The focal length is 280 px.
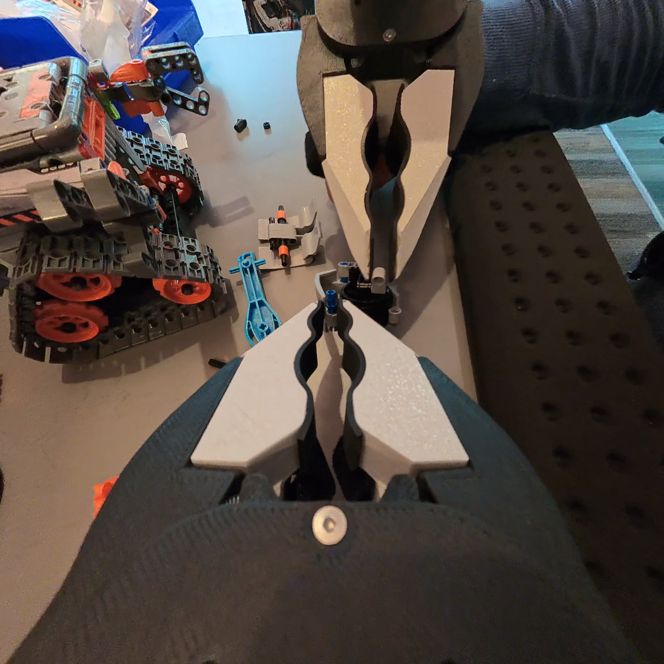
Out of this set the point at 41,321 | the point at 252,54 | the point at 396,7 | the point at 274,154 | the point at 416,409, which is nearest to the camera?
the point at 416,409

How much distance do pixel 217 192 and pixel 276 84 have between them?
20.5cm

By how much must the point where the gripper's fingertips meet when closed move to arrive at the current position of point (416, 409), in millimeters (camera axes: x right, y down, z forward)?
(23, 37, -76)

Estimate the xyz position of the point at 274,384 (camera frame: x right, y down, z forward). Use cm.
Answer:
(-1.7, 1.6, 8.4)

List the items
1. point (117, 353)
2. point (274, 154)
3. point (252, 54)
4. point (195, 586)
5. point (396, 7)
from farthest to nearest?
1. point (252, 54)
2. point (274, 154)
3. point (117, 353)
4. point (396, 7)
5. point (195, 586)

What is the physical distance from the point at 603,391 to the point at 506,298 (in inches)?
2.66

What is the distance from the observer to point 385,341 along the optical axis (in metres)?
0.10

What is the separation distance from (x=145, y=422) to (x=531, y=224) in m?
0.29

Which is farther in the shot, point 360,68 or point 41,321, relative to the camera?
point 41,321

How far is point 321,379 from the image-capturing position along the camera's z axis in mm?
182

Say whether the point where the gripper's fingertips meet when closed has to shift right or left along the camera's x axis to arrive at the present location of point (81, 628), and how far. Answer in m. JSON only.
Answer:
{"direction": "left", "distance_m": 0.035}

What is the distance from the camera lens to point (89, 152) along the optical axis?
131mm

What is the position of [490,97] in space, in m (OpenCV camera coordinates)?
(0.122, -0.180, 0.213)

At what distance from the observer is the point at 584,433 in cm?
13.7

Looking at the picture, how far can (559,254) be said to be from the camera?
0.18 metres

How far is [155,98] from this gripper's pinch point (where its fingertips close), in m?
0.18

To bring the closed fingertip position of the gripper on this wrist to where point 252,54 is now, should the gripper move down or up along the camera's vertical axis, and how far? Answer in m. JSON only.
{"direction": "up", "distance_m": 0.384}

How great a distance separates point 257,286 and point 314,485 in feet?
0.45

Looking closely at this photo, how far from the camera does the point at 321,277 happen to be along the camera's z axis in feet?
0.63

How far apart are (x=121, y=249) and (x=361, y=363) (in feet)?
0.51

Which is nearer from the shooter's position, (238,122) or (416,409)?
(416,409)

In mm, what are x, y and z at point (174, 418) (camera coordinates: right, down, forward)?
(-41, 23, 73)

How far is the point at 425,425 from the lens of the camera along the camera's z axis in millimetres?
72

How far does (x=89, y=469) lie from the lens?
16.7 centimetres

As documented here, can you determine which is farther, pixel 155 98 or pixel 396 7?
pixel 155 98

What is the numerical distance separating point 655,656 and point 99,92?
0.38 m

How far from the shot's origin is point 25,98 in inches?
5.26
